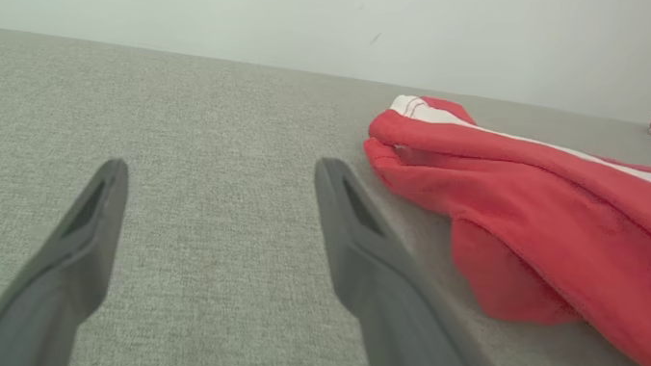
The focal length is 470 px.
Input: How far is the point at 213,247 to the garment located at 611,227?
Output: 7.3 inches
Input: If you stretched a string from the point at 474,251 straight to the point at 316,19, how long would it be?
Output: 17.4 inches
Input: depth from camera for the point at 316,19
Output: 24.1 inches
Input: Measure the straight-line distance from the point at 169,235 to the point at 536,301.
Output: 7.0 inches
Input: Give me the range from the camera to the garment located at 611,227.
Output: 9.7 inches
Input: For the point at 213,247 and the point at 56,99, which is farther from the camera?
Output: the point at 56,99
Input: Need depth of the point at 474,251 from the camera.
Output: 10.1 inches
